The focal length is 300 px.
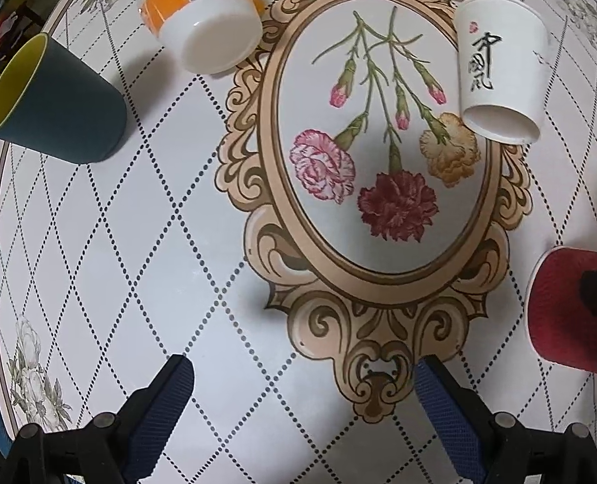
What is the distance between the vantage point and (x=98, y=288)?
186 millimetres

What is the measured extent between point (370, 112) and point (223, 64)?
0.101 metres

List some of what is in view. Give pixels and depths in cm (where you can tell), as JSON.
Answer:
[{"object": "dark blue cup", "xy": [56, 103]}, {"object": "worktop", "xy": [203, 284], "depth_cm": 17.7}, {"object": "orange tub", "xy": [203, 14]}]

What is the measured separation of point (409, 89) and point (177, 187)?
167 millimetres

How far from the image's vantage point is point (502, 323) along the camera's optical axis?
6.18 inches

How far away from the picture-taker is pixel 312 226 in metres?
0.174

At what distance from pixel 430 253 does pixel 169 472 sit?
10.00 inches

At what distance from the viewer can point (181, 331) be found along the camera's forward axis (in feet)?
0.580

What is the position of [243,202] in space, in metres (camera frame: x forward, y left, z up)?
(0.179, 0.033, 0.024)

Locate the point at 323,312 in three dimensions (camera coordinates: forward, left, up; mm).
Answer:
(169, -15, -41)

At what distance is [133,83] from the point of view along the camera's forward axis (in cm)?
19.6

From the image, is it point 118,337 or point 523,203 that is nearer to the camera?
point 523,203

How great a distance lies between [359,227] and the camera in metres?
0.171

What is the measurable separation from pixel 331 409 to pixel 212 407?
0.258 feet

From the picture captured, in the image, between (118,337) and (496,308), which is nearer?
(496,308)

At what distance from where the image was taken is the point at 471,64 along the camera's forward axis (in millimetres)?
133

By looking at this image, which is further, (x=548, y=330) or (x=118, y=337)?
(x=118, y=337)

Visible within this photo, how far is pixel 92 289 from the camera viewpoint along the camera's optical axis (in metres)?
0.186
